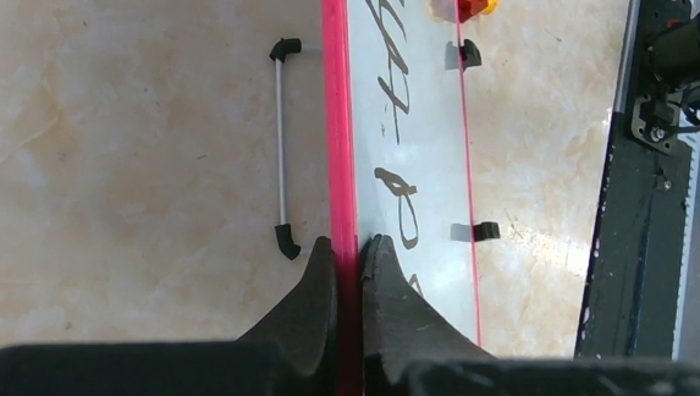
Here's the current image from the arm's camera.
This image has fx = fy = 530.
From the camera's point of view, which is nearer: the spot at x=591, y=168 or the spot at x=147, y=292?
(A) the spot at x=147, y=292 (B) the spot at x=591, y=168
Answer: A
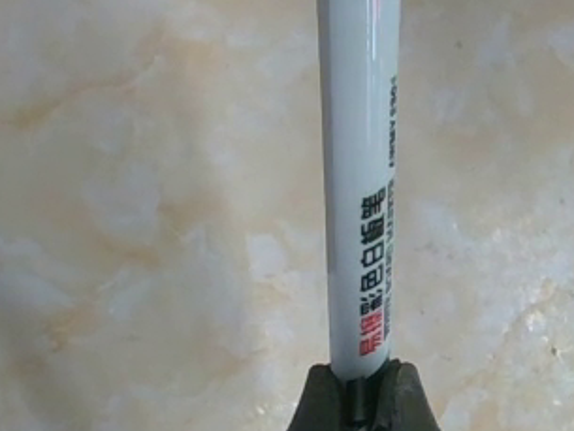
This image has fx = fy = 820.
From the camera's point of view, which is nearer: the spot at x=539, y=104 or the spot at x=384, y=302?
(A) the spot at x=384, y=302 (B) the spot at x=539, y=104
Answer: A
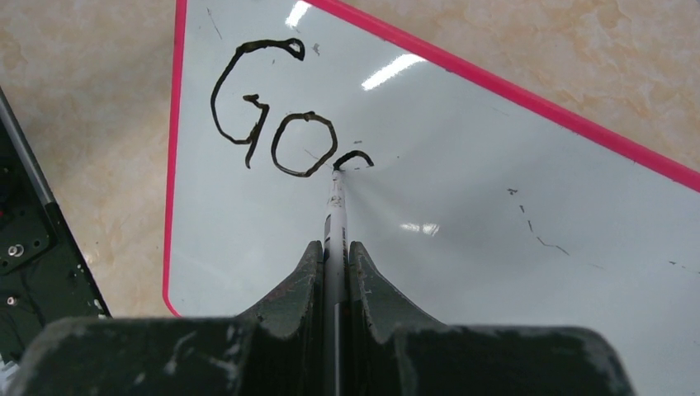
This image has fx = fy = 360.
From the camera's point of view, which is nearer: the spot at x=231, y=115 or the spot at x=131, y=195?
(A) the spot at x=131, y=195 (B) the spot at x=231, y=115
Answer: B
